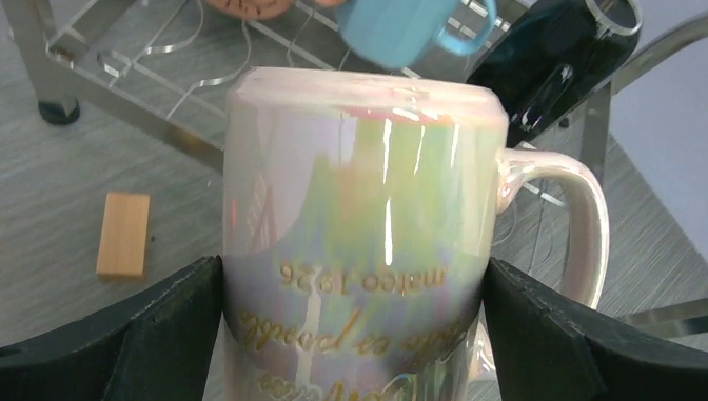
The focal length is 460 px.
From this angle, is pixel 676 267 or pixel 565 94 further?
pixel 676 267

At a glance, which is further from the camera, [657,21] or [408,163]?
[657,21]

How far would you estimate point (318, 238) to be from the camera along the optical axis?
4.16 inches

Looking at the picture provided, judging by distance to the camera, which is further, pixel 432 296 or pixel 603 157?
pixel 603 157

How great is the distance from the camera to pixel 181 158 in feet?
1.065

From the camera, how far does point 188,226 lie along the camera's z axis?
1.008ft

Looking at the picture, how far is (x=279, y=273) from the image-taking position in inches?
4.38

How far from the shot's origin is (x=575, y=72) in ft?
1.018

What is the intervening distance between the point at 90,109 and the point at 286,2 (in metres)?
0.156

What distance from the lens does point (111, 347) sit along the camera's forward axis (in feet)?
0.268

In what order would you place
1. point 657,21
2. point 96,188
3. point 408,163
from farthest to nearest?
point 657,21, point 96,188, point 408,163

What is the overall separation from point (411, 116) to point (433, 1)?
0.236 meters

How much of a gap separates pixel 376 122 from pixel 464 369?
79 millimetres

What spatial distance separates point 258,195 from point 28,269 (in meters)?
0.232

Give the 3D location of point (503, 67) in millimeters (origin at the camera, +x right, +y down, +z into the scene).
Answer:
(114, -101, 349)

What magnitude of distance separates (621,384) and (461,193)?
0.178 ft

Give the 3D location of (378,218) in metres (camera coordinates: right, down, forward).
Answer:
(0.006, 0.004, 0.104)

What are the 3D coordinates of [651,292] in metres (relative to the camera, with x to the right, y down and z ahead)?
(0.297, 0.091, 0.443)

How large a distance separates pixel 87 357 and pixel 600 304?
17.25 inches

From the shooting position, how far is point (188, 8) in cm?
36.2

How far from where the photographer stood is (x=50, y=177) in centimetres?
28.9

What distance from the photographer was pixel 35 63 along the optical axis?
0.858 feet

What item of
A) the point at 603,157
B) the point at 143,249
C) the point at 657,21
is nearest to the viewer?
the point at 143,249
